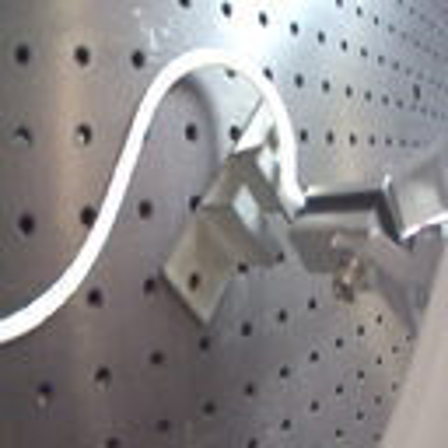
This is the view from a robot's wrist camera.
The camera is 5.6 inches above the table.
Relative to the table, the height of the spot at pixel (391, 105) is 0.0 inches.
